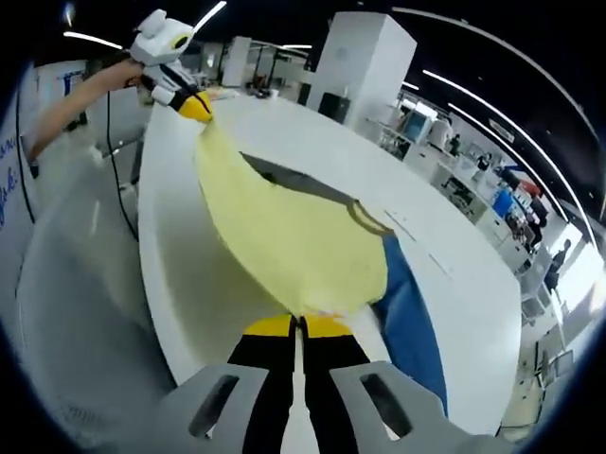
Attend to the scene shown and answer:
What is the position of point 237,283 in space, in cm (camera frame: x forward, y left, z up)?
(26.8, 8.8, -7.8)

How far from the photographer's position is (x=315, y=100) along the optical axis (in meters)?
2.86

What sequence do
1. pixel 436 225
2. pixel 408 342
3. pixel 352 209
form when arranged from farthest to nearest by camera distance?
pixel 436 225
pixel 352 209
pixel 408 342

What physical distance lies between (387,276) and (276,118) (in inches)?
37.21

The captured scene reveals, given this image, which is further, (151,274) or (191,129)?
(191,129)

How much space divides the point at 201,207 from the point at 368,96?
2998 millimetres

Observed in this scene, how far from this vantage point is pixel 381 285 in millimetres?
327

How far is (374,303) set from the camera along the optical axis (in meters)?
0.30

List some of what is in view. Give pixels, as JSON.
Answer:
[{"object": "yellow shirt", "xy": [284, 236]}]

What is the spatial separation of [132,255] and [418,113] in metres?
2.65

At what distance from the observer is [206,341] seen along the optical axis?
19.4cm

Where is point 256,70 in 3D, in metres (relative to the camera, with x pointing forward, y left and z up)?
(5.490, 1.572, 5.740)

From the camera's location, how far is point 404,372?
213 mm

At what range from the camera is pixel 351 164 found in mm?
711

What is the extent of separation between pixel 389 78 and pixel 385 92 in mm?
265

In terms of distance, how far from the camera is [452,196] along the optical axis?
3.57m

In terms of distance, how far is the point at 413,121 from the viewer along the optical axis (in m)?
1.87

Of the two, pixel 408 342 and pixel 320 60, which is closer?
pixel 408 342
